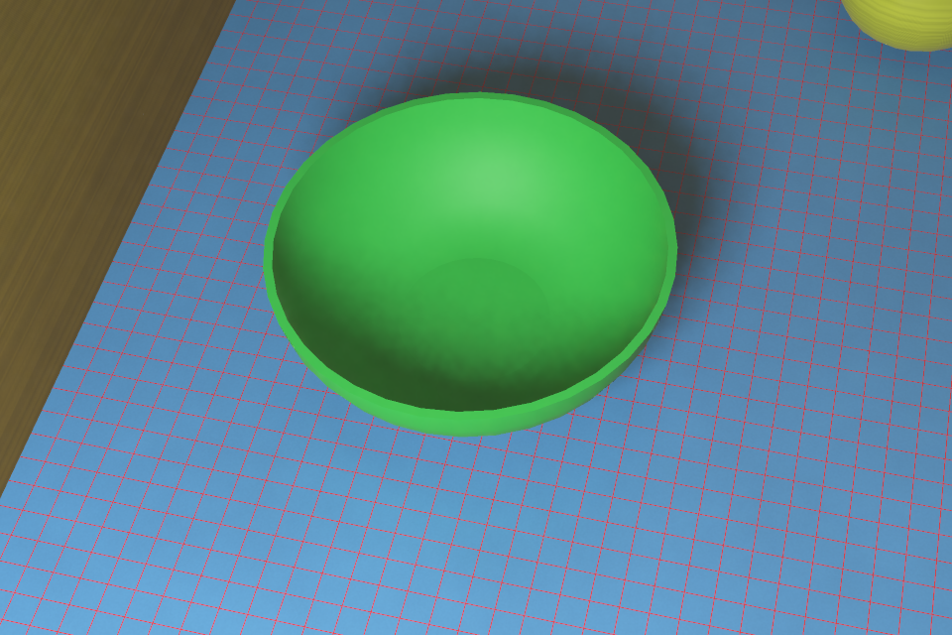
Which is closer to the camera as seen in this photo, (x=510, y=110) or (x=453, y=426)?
(x=453, y=426)

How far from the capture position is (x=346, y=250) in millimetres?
551

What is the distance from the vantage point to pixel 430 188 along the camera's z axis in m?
0.56

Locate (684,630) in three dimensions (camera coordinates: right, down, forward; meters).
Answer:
(0.064, 0.096, 0.480)

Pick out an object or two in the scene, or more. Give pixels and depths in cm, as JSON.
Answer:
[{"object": "bowl", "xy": [470, 262], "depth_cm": 56.1}]

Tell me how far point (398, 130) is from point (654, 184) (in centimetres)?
9.5

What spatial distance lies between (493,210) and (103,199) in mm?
139

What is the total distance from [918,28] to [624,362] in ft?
0.65

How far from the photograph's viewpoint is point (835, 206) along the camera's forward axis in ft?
1.88

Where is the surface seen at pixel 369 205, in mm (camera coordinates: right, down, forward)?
(-38, -40, 558)

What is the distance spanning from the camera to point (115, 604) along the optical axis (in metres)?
0.49

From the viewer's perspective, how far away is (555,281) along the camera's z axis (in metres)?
0.55

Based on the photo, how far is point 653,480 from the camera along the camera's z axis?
0.51 m

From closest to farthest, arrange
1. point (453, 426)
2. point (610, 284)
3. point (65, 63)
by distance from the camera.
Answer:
point (453, 426)
point (65, 63)
point (610, 284)

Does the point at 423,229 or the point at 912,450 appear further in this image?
the point at 423,229

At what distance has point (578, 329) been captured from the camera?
541mm

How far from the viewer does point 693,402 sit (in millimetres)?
528

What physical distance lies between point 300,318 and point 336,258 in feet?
0.12
